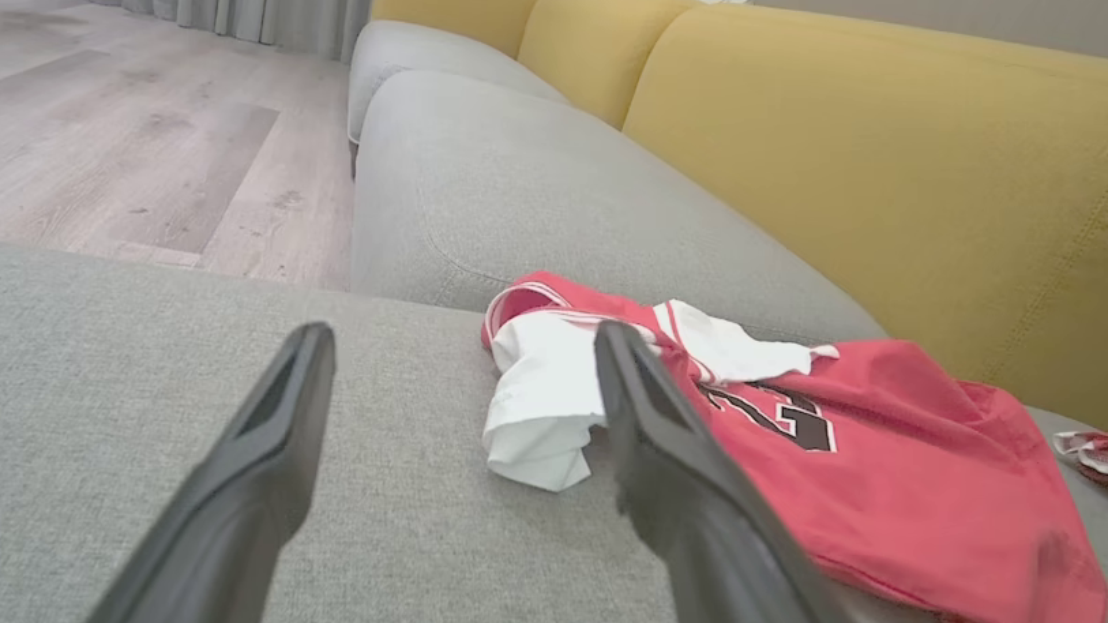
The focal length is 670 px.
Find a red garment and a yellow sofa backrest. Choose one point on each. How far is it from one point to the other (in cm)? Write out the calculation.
Red garment: pixel (891, 456), depth ≈ 36.3 cm
Yellow sofa backrest: pixel (1037, 196), depth ≈ 65.9 cm
Gap across the image ≈ 39.6 cm
Depth gap = 65.9 - 36.3 = 29.6 cm
Straight-line distance = √(gap across the image² + depth gap²) = √(39.6² + 29.6²) = 49.4 cm
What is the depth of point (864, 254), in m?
0.84
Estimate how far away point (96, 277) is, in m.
0.34
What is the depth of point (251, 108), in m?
2.15
